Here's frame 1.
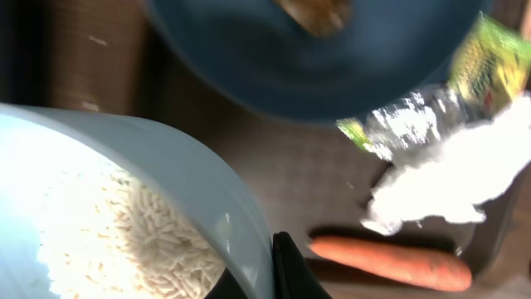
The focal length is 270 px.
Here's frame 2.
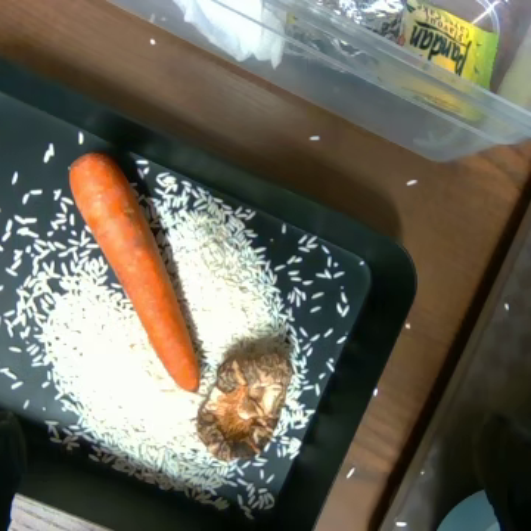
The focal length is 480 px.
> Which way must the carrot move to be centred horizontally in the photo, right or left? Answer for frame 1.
Left.
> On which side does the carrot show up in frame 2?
Left.
